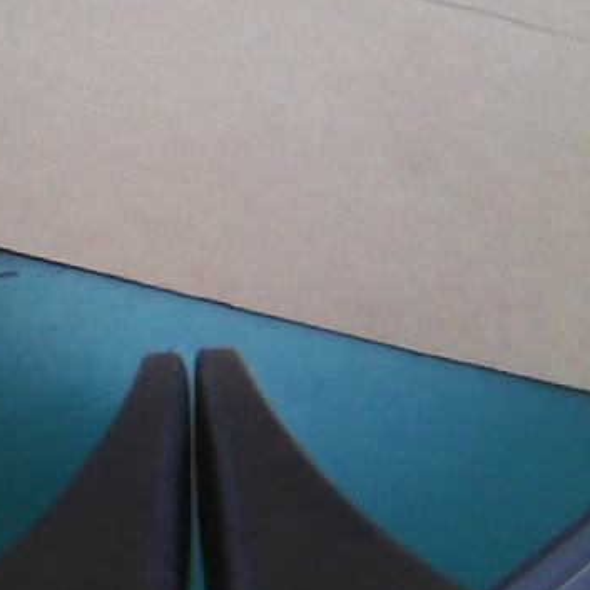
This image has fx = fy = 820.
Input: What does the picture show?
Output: A close-up of two dark gripper fingers over a teal surface, with a flat, light brown cardboard-like piece above them.
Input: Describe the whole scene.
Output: A flat, light brown surface that looks like cardboard fills the upper part of the view, with a straight slanted lower edge. Below it is a teal surface with a few faint marks. Two dark gripper fingers reach up from the bottom, close together, and a bluish-grey edge shows in the bottom right corner.
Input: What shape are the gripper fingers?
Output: Tapered, with narrow blunt tips
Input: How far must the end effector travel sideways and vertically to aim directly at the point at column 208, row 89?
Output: right 0.006 meters / up 0.020 meters
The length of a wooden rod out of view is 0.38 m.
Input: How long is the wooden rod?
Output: 0.38 m
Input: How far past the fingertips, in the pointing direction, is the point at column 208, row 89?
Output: 0.118 meters
